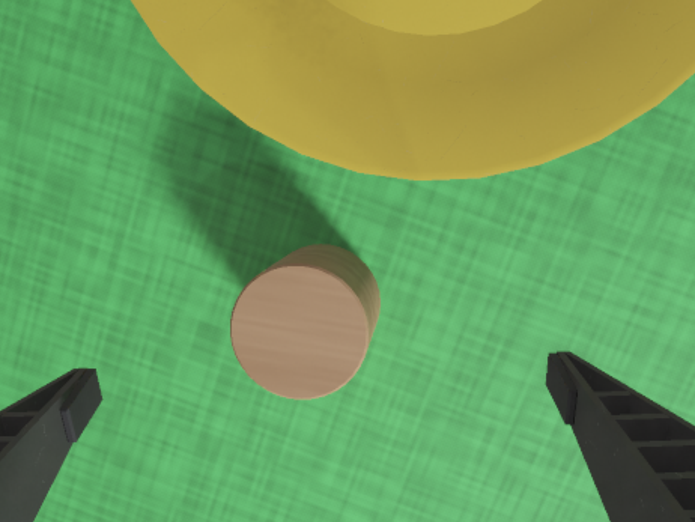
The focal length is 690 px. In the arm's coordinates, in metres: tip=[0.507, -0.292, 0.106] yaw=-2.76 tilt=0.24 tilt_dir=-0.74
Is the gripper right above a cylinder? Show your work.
Cylinder: pixel (306, 322)
Spot straight below the gripper: (350, 323)
Error right in the image ≈ -0.014 m
Error up in the image ≈ 0.000 m
Image right, in the arm's axes = (cos(yaw), sin(yaw)) = (cos(-2.76), sin(-2.76)) = (-0.928, -0.372)
Image up, in the arm's axes = (-sin(yaw), cos(yaw)) = (0.372, -0.928)
Move = error right × image right + error up × image up = -0.014 × (-0.928, -0.372) + 0.000 × (0.372, -0.928) = (0.013, 0.005) m
Target = tip + move = (0.507, -0.292) + (0.013, 0.005) = (0.520, -0.287) m
Length of the move = √(0.013² + 0.005²) = 0.014 m
Lined up (within 0.02 m)? 0.014 < 0.02, so yes
